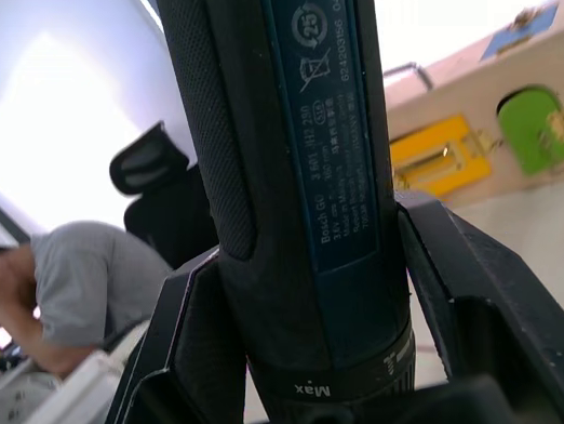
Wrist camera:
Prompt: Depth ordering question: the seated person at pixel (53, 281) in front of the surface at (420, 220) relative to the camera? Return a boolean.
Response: false

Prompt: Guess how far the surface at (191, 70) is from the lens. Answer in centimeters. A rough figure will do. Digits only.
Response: 6

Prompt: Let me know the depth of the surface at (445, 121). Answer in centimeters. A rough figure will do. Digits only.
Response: 40

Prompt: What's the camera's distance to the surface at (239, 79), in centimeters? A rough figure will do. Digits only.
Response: 6

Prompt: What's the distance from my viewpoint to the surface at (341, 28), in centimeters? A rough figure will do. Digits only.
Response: 6

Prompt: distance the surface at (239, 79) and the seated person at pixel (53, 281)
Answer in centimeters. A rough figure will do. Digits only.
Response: 100

